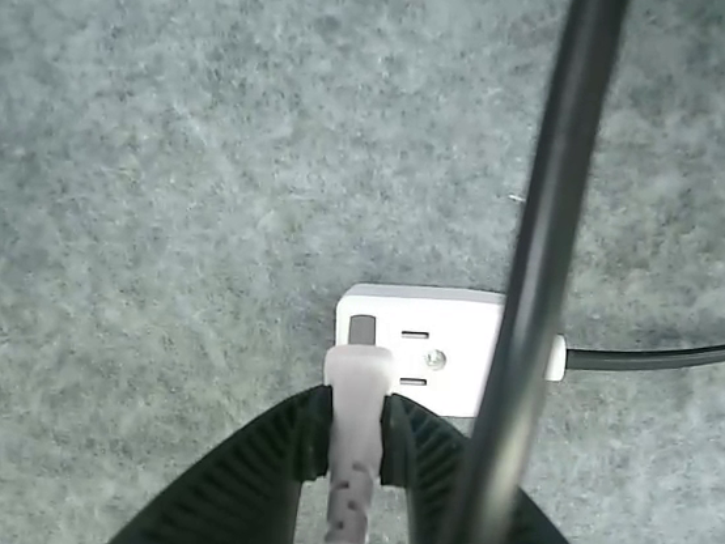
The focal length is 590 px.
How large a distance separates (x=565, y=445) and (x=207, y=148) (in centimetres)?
13.3

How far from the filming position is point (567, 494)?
0.18 metres

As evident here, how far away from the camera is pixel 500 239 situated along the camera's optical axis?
157 mm

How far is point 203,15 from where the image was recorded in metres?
0.15

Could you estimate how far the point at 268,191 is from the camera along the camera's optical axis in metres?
0.16

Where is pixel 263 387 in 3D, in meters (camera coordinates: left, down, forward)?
(0.030, 0.035, 0.181)

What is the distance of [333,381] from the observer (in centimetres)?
12.8

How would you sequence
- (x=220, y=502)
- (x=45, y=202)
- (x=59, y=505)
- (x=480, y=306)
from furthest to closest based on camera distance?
1. (x=59, y=505)
2. (x=45, y=202)
3. (x=480, y=306)
4. (x=220, y=502)

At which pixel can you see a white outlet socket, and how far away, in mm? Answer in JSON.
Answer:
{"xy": [437, 351], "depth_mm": 145}

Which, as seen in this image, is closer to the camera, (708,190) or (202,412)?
(708,190)

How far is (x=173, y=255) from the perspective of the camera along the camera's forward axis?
17.1 cm

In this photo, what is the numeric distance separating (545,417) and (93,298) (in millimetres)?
138

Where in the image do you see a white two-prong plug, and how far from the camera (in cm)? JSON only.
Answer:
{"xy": [353, 381], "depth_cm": 12.7}

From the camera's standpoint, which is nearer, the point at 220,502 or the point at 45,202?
the point at 220,502

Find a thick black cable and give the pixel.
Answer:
[552,219]

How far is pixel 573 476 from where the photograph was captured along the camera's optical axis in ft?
0.58

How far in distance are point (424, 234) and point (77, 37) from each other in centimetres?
10.2

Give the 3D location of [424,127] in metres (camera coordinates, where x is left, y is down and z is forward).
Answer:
(-0.016, -0.037, 0.149)

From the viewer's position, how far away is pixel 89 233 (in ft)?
0.56

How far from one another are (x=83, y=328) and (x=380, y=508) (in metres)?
0.11
